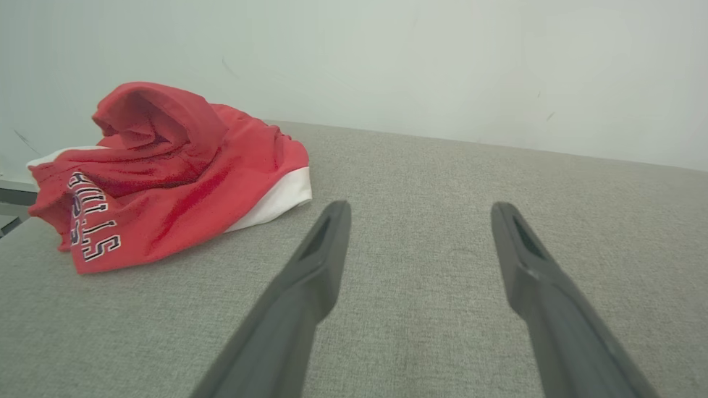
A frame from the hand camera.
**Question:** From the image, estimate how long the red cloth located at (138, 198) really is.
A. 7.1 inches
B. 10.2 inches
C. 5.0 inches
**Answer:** A. 7.1 inches

